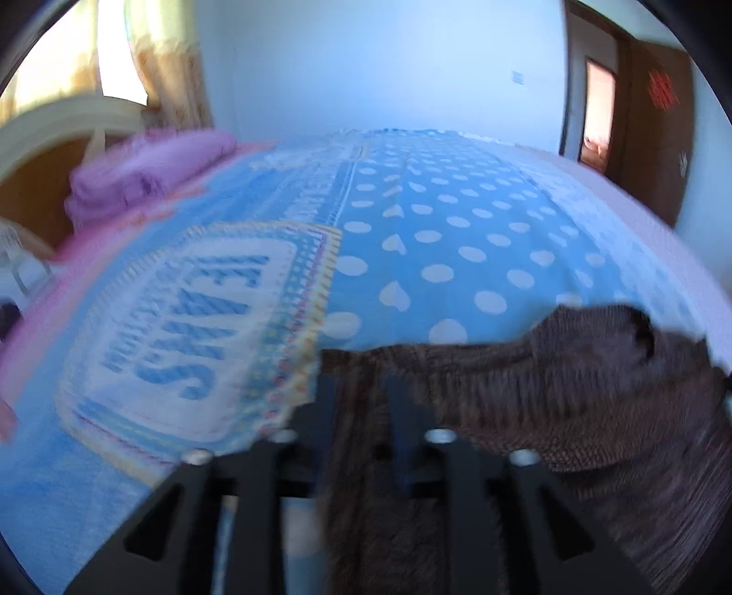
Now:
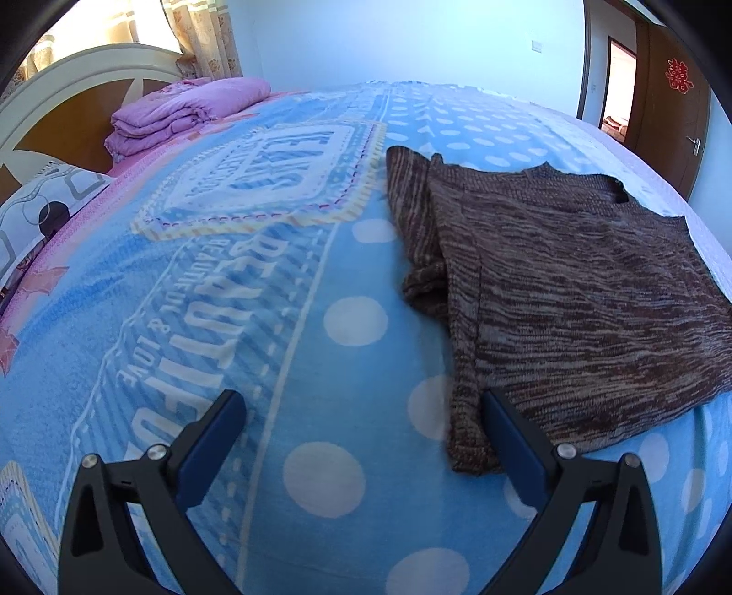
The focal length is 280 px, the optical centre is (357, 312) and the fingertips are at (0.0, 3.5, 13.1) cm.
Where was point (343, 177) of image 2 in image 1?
[262, 390]
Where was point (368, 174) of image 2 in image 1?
[298, 381]
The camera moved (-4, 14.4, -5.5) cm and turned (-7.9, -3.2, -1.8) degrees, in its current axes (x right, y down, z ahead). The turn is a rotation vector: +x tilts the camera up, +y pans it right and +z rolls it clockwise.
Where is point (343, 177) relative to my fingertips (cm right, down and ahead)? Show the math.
Match in image 1: (262, 390)
Lens distortion: too large to triangulate
Estimated depth ≈ 23.0 cm
Right of the camera ≈ -1.2 cm
Down from the camera ≈ -12.0 cm
From the fingertips = (right, down, depth) − fingertips = (-1.2, -12.0, 23.0) − (0.0, 3.5, 13.1) = (-1.2, -15.5, 9.9) cm
Would closing now pinch that exact spot? no
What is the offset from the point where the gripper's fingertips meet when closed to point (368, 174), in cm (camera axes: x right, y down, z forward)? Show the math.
Match in image 1: (298, 381)
Lens distortion: too large to triangulate
Estimated depth ≈ 23.2 cm
Right of the camera ≈ 1.1 cm
Down from the camera ≈ -12.4 cm
From the fingertips = (right, down, depth) − fingertips = (1.1, -12.4, 23.2) − (0.0, 3.5, 13.1) = (1.1, -15.9, 10.1) cm
Would closing now pinch that exact spot? no
